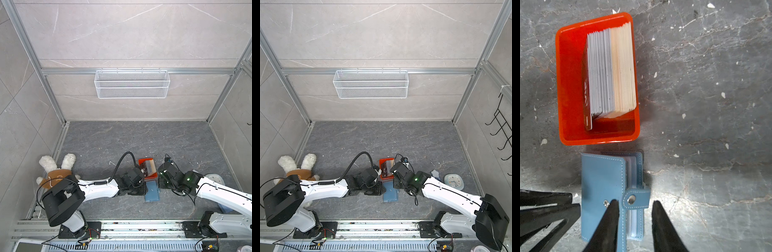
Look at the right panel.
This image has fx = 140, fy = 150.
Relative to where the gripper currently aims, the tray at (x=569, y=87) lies 82 mm to the left and 48 mm up.
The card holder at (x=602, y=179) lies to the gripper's left.
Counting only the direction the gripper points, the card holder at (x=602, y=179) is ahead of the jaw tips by 63 mm.
